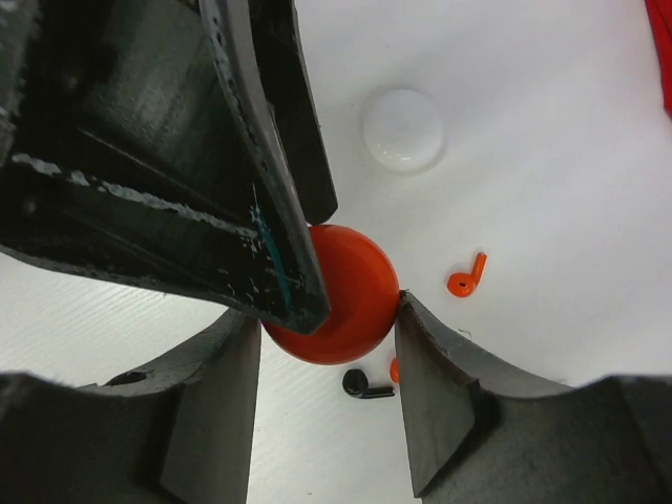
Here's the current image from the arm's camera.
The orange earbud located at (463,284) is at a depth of 0.250 m.
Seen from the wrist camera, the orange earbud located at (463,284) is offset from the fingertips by 0.080 m to the right.
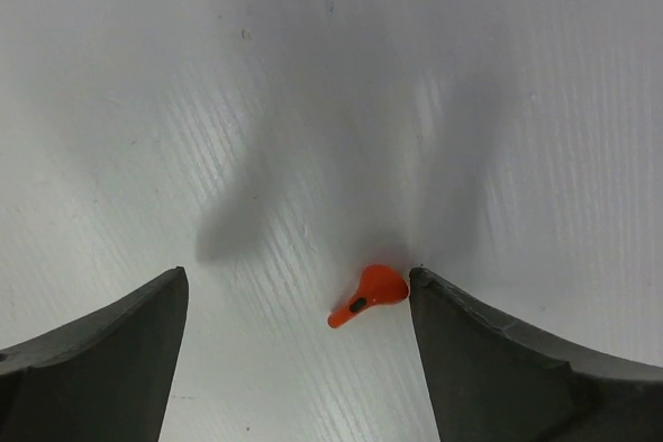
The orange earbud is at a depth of 0.150 m.
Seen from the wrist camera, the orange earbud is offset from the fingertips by 0.029 m to the right.
